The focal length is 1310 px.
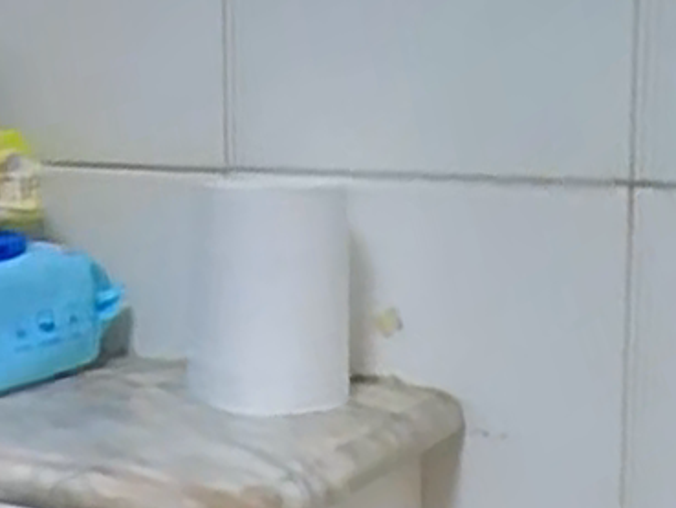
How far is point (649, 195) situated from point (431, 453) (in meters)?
0.147

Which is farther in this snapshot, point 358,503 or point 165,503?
point 358,503

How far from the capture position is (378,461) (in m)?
0.535

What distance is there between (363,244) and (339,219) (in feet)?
0.054

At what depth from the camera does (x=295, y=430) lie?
557mm

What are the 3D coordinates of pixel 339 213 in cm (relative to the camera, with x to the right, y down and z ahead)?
(0.1, -1.8, 60.0)

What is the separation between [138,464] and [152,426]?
0.067 m

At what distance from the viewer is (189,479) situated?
1.555 feet

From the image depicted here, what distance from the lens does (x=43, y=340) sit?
0.618 meters

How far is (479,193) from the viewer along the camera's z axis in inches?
23.68

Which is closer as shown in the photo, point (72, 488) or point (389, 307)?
point (72, 488)

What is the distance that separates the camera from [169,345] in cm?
66.0

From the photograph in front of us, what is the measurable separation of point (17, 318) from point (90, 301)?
52 millimetres

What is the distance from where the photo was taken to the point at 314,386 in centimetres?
62.2

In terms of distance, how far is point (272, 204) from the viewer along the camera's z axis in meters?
0.593

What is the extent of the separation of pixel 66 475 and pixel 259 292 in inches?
5.95

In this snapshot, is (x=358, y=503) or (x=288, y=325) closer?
(x=358, y=503)

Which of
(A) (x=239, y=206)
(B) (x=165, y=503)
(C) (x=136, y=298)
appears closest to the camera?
(B) (x=165, y=503)

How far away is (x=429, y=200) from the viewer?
0.596 metres

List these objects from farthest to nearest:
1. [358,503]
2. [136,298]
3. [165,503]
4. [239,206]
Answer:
[136,298], [239,206], [358,503], [165,503]

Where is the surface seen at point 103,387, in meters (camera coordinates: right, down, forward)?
(-0.113, 0.065, 0.626)

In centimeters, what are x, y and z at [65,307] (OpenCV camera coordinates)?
(-13.3, 2.6, 62.8)

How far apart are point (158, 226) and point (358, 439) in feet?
0.619
